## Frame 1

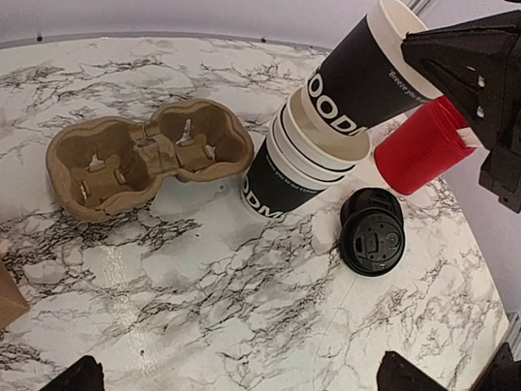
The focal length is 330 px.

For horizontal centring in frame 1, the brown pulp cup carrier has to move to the right.
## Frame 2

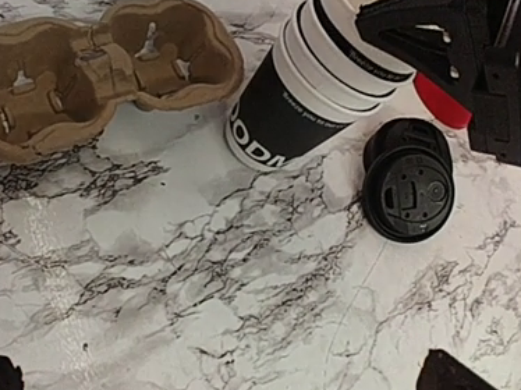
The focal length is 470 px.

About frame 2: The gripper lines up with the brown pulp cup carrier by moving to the left.
